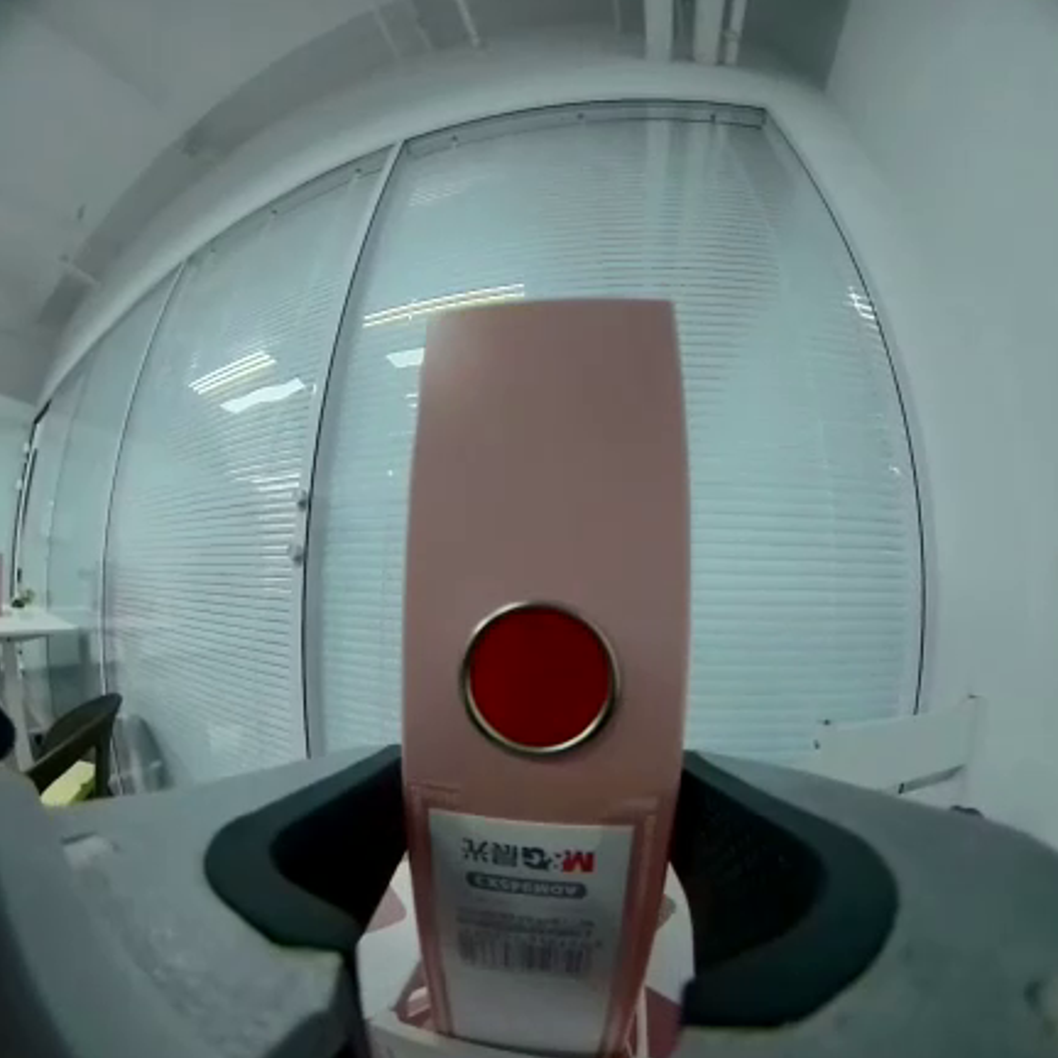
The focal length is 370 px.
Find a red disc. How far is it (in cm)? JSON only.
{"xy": [540, 679], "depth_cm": 6.4}
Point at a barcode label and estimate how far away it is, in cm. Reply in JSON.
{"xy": [535, 895], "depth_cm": 6.4}
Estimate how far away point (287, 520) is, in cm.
66.3
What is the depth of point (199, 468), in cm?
74.0
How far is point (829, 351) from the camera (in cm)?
48.5
